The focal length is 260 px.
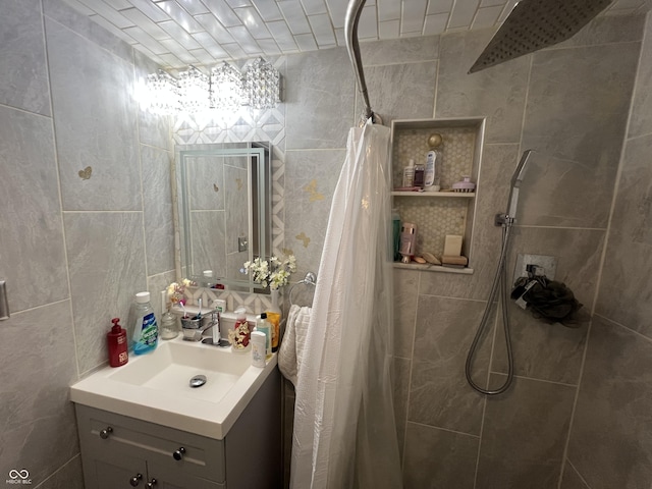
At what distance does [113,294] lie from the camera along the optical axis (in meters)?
1.06

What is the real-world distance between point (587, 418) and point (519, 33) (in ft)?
4.41

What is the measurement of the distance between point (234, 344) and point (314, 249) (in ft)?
1.86

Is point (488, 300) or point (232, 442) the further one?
point (488, 300)

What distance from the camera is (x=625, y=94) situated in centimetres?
90

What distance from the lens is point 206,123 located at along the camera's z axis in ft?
4.12

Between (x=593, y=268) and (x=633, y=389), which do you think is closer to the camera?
(x=633, y=389)

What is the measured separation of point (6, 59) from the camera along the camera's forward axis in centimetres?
73

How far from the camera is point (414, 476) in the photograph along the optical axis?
1.24 meters

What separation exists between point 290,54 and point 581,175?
126cm

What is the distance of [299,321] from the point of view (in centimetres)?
116

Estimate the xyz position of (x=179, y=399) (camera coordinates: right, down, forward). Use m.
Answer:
(-0.50, 0.53, 0.89)

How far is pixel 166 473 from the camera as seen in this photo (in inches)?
35.1

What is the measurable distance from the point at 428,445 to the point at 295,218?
4.03 ft

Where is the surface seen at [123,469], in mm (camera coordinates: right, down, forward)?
(-732, 814, 939)

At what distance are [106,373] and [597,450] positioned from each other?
188cm

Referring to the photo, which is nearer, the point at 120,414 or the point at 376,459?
the point at 120,414

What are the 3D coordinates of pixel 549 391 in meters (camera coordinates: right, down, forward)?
(0.93, 0.61, 1.08)

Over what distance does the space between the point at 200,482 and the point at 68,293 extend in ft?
2.57

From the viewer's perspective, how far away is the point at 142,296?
1.13 metres

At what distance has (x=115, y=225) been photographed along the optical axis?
1.05 m
